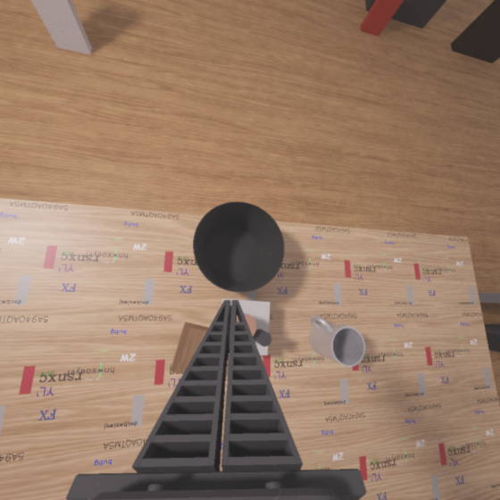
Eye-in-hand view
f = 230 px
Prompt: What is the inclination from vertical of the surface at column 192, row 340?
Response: 90°

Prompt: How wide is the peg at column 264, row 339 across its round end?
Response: 1.0 in

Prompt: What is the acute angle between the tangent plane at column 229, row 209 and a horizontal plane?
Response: 81°

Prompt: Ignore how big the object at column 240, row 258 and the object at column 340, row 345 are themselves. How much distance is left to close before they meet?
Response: 5.0 in

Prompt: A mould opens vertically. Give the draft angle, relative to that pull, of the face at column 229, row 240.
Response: 90°

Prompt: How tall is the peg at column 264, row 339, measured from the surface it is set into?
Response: 1.4 in

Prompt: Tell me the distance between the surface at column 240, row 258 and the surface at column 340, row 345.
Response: 11.6 in

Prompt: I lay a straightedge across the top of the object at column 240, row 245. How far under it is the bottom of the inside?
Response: 3.6 in

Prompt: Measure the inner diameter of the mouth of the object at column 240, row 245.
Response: 6.7 in

